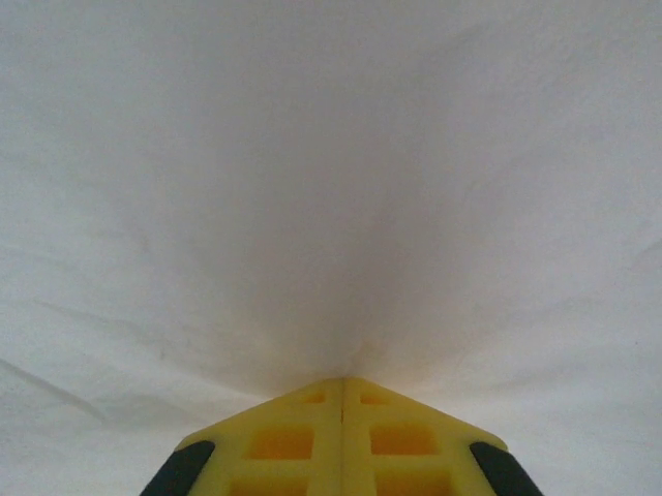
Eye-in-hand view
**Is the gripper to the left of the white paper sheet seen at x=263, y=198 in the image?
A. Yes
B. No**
B. No

